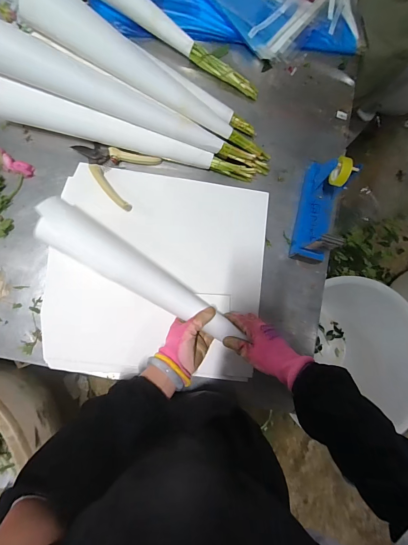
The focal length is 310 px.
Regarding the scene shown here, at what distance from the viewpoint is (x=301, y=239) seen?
2.006 feet

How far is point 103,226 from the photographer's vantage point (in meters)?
0.580

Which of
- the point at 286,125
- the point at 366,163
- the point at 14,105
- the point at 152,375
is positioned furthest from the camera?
the point at 366,163

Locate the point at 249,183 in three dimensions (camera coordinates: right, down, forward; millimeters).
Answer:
(94, -185, 638)

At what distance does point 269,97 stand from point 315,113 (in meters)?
0.112

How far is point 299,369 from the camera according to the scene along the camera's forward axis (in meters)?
0.429

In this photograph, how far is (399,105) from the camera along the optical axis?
1.503 metres

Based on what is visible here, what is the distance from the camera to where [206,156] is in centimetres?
60.3

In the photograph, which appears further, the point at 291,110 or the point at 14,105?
the point at 291,110

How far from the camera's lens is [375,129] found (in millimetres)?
1609

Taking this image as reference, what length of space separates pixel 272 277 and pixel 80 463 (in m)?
0.438

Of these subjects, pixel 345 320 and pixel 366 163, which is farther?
pixel 366 163

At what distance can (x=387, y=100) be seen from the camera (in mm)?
1497

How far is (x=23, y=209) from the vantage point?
571mm

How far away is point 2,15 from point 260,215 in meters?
0.645

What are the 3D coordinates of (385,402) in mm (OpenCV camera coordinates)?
(688, 493, 1169)

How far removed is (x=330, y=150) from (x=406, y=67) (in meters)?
0.322

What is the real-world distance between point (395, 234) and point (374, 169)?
338 millimetres

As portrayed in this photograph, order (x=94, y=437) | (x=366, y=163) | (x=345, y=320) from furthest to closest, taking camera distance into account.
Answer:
(x=366, y=163), (x=345, y=320), (x=94, y=437)

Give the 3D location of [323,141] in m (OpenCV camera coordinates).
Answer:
(0.267, -0.292, 0.687)

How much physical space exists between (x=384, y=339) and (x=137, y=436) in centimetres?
107.8

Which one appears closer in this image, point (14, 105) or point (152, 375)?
point (152, 375)

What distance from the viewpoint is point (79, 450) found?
1.074 feet
